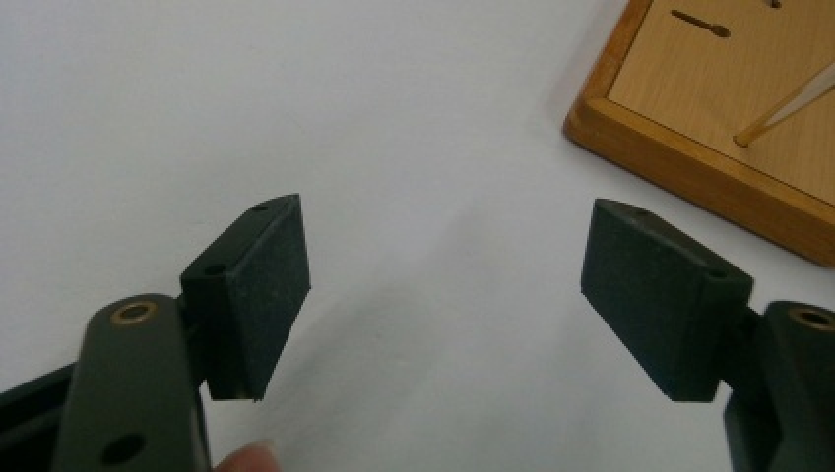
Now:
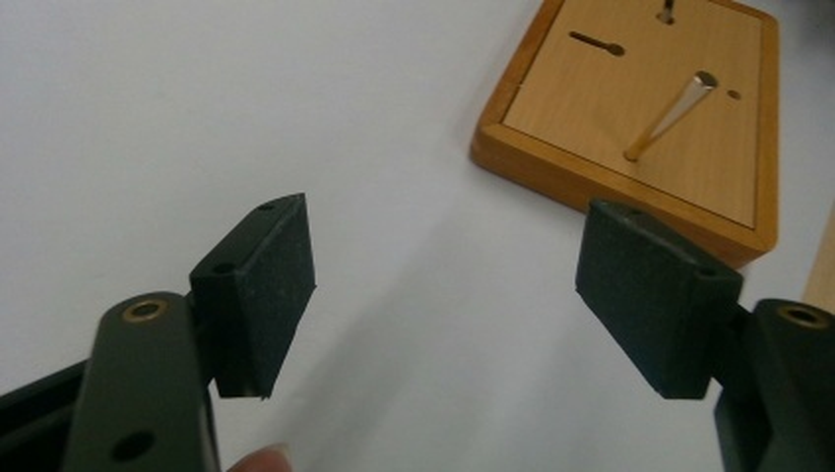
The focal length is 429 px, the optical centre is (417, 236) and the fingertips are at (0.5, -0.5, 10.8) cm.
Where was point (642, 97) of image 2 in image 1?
[750, 81]
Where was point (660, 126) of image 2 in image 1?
[776, 116]
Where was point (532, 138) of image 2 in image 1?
[639, 116]
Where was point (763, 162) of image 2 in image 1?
out of view
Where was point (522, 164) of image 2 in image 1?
[625, 142]
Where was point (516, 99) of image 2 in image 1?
[620, 74]
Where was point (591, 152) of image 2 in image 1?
[700, 134]
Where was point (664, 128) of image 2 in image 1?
[780, 119]
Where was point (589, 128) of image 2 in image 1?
[697, 109]
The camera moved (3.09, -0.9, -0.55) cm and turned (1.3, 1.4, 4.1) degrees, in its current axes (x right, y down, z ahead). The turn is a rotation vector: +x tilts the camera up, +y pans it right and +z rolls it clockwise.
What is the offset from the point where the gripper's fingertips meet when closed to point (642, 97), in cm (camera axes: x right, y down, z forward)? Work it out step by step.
Match in image 1: (750, 81)
Lens distortion: small
Corrected for the turn = (750, 81) rotated by (-1.3, -1.4, -4.1) degrees = (720, 72)
Parallax in x = 720 − 642 = 78 px
Pixels from centre = 720 − 417 = 303 px
Depth = (focal length × move right − pixels from centre × move ahead) ÷ parallax = (429 × 3.09 − 303 × (-0.55)) ÷ 78 = (1325.61 − (-166.65)) ÷ 78 = 1492.26 ÷ 78 = 19.1 cm
Right of the camera ≈ 10.1 cm
Down from the camera ≈ -6.3 cm
Offset = (right, down, depth) − fingertips = (10.1, -6.3, 19.1) − (0.5, -0.5, 10.8) = (9.6, -5.8, 8.3) cm
Between the fingers? no
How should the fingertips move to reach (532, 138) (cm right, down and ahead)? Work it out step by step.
Match in image 1: (639, 116)
Lens distortion: small
Corrected for the turn = (639, 116) rotated by (-1.3, -1.4, -4.1) degrees = (616, 113)
Parallax in x = 616 − 532 = 84 px
Pixels from centre = 616 − 417 = 199 px
Depth = (focal length × move right − pixels from centre × move ahead) ÷ parallax = (429 × 3.09 − 199 × (-0.55)) ÷ 84 = (1325.61 − (-109.45)) ÷ 84 = 1435.06 ÷ 84 = 17.1 cm
Right of the camera = (x − centre x) × depth ÷ focal length = (532 − 417) × 17.1 ÷ 429 = 4.6 cm
Down from the camera = (y − centre y) × depth ÷ focal length = (138 − 236) × 17.1 ÷ 429 = -3.9 cm
Offset = (right, down, depth) − fingertips = (4.6, -3.9, 17.1) − (0.5, -0.5, 10.8) = (4.1, -3.4, 6.3) cm
Between the fingers? no
